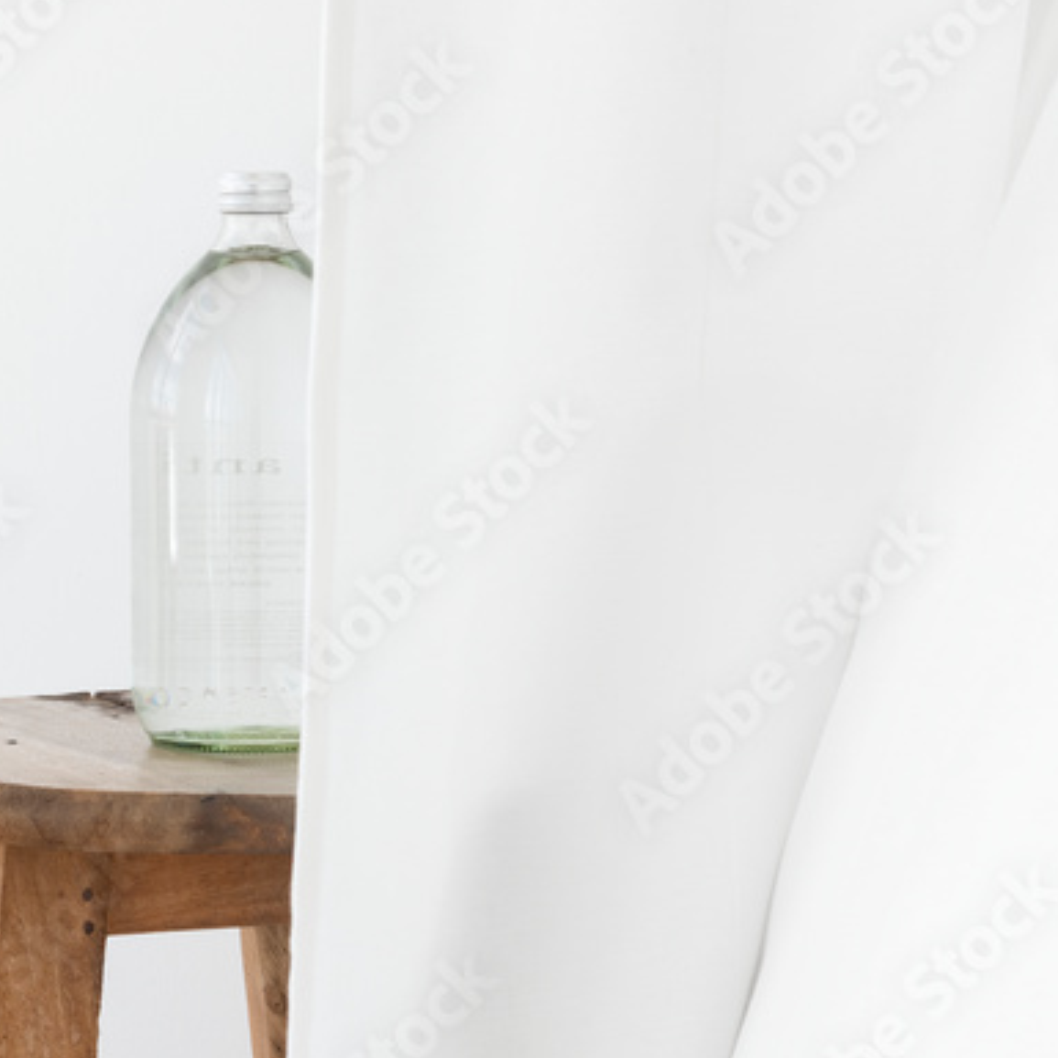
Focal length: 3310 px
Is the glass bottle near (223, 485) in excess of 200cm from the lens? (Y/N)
N
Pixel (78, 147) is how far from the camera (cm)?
Roughly 220.4cm
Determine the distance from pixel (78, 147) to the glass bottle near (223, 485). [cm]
Roughly 59.2cm
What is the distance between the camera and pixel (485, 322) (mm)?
Roughly 1192mm
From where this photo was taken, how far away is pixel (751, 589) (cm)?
Roughly 123.8cm
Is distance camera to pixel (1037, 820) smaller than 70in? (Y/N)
Y
